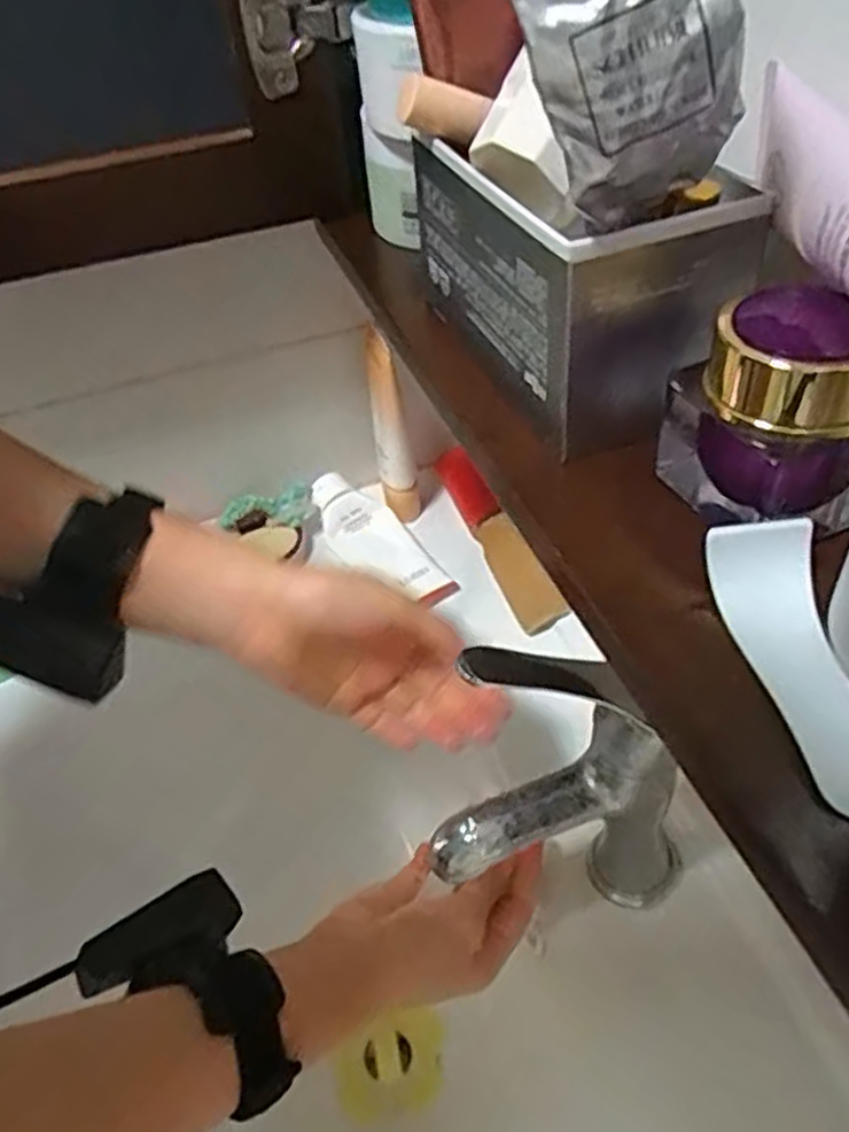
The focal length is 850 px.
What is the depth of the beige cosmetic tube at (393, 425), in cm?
67.4
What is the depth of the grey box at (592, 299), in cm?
34.5
